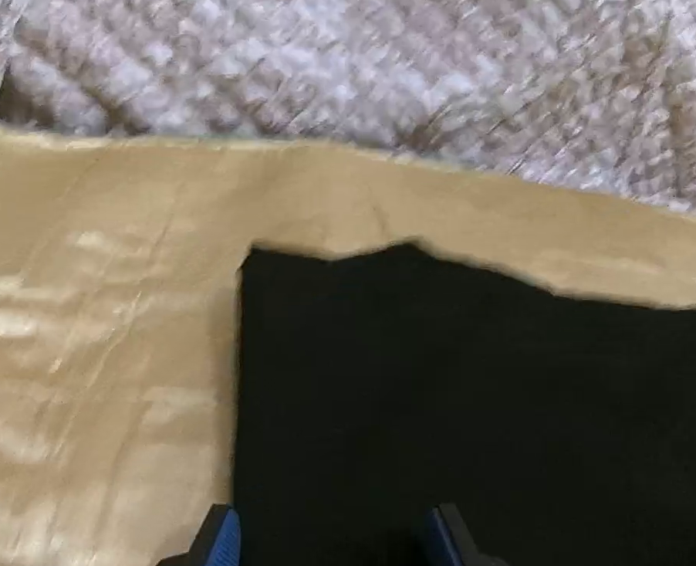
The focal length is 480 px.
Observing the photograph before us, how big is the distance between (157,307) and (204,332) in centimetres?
3.4

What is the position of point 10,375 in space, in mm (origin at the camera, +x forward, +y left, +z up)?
(162, 144, -32)

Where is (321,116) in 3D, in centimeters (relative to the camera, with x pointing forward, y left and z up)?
(47.1, 2.6, 17.4)

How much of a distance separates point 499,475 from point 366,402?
0.055 metres

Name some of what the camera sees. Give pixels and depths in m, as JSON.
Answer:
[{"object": "black pants", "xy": [492, 417], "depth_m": 0.171}]

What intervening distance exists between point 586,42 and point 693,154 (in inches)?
10.26

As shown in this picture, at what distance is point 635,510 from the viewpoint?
0.468 ft

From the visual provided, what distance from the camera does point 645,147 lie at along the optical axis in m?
0.550

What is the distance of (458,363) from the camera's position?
0.630 feet

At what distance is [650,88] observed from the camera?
1.629 feet

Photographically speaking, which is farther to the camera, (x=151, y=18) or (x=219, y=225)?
(x=151, y=18)

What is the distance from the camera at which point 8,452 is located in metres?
0.130

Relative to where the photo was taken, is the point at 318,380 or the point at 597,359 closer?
the point at 318,380

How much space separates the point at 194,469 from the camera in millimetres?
141

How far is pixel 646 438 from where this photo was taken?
6.89 inches

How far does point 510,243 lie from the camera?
330mm

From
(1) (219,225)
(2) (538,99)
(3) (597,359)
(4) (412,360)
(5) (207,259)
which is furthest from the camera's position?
(2) (538,99)

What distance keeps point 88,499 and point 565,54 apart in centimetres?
57.4
